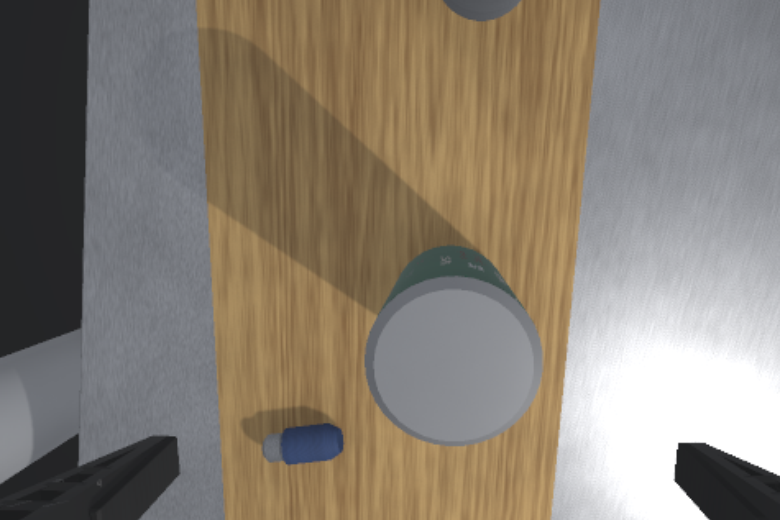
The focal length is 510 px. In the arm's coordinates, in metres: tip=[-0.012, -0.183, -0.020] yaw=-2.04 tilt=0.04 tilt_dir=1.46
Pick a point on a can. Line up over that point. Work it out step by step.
Can: pixel (454, 350)
Where the gripper would land: (432, 353)
Error right in the picture: about 0.007 m
Error up in the picture: about 0.001 m
Picture right, in the arm's axes = (cos(yaw), sin(yaw)) = (cos(-2.04), sin(-2.04)) = (-0.452, -0.892)
Picture up, in the arm's axes = (-sin(yaw), cos(yaw)) = (0.892, -0.452)
Move = error right * picture right + error up * picture up = 0.007 * (-0.452, -0.892) + 0.001 * (0.892, -0.452) = (-0.002, -0.007) m
Goal = tip + move = (-0.012, -0.183) + (-0.002, -0.007) = (-0.014, -0.190) m
Length of the move = sqrt((-0.002)^2 + (-0.007)^2) = 0.007 m
Lined up to begin with (within 0.02 m)? 0.007 < 0.02, so yes
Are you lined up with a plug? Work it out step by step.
Plug: pixel (304, 443)
Where the gripper would land: (432, 353)
Error right in the picture: about -0.078 m
Error up in the picture: about -0.090 m
Picture right, in the arm's axes = (cos(yaw), sin(yaw)) = (cos(-2.04), sin(-2.04)) = (-0.452, -0.892)
Picture up, in the arm's axes = (-sin(yaw), cos(yaw)) = (0.892, -0.452)
Move = error right * picture right + error up * picture up = -0.078 * (-0.452, -0.892) + (-0.090) * (0.892, -0.452) = (-0.045, 0.110) m
Goal = tip + move = (-0.012, -0.183) + (-0.045, 0.110) = (-0.057, -0.073) m
Length of the move = sqrt((-0.045)^2 + 0.110^2) = 0.119 m
Lined up (within 0.02 m)? 0.119 >= 0.02, so no
